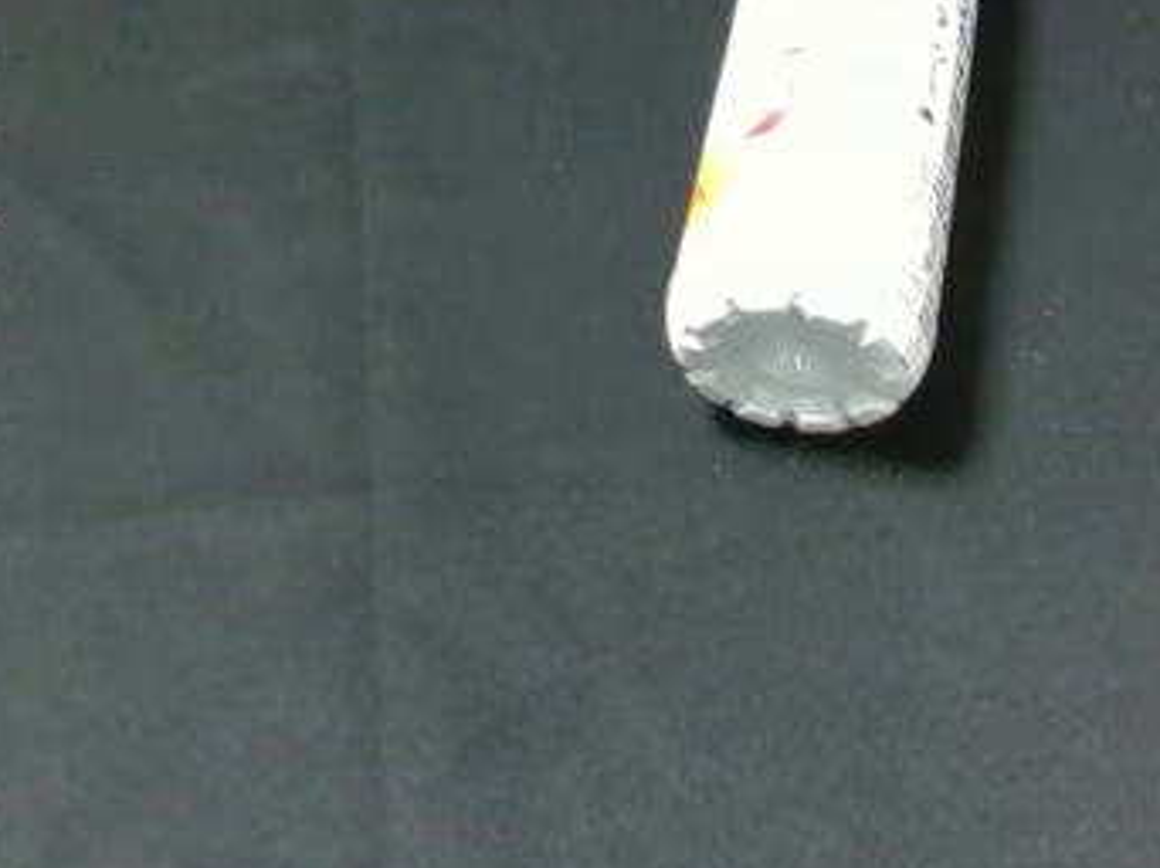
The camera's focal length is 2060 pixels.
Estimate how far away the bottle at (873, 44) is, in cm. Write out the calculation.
True size ~ 4.9 cm
Edges: (735, 13), (973, 68)
Apparent size = sqrt((973 - 735)**2 + (68 - 13)**2) = 244 px
Depth = focal length * true size / apparent size = 2060 * 4.9 / 244 = 41.4 cm
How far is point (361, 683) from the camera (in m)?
0.378
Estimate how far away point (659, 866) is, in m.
0.360
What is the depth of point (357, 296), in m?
0.424
